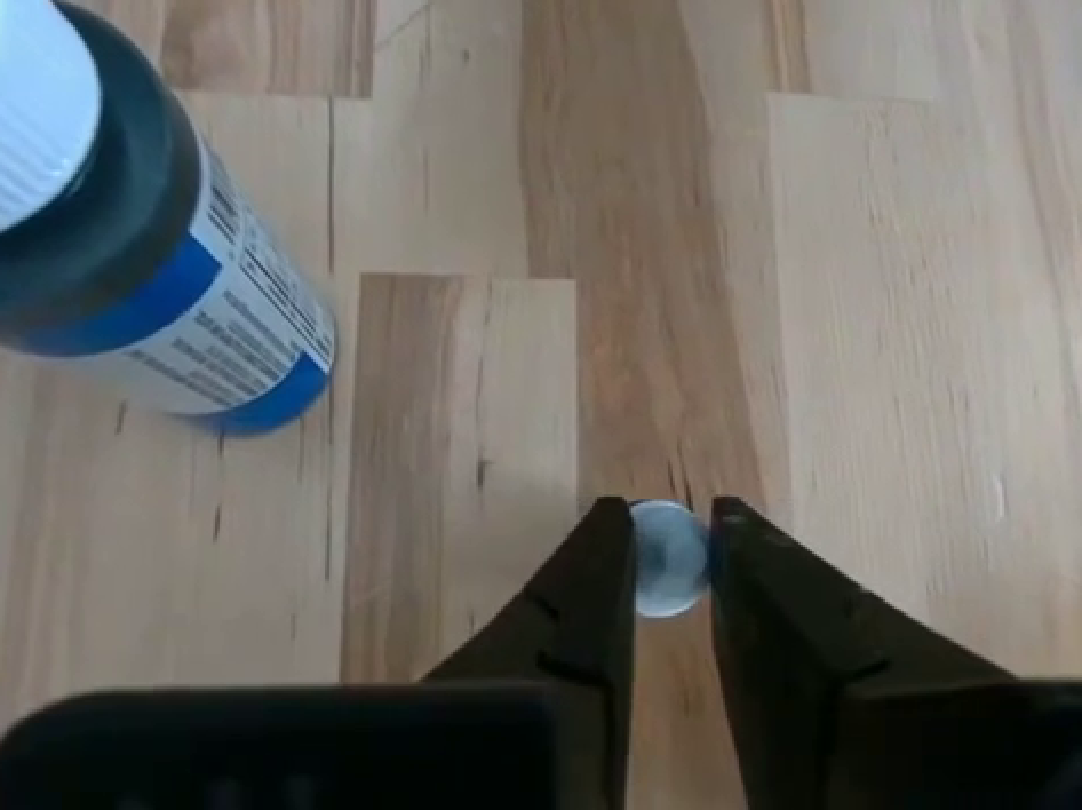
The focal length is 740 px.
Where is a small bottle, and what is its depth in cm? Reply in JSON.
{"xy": [67, 234], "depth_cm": 6.5}
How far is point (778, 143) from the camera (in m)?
0.160
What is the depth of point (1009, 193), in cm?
16.5
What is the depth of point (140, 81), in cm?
7.0
